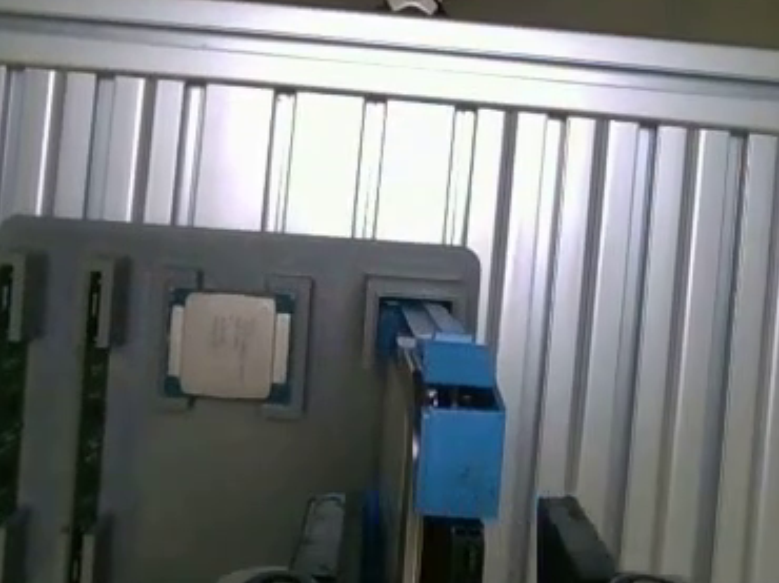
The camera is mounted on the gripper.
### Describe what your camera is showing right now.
A grey board holding a computer processor, with long green circuit boards in slots to its left and a blue-ended part at a slot to its right, sits on a ridged silver metal surface, with dark gripper fingers at the bottom edge.

### what's the real distance the grey holder near column 127, row 264 to the object near column 226, row 344
Approximately 56 mm

### In this image, is the object near column 226, row 344 narrower than 30 mm? Write 1 for yes and 0 for no.
0

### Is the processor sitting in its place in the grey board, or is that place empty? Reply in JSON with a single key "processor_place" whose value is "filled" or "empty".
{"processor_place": "filled"}

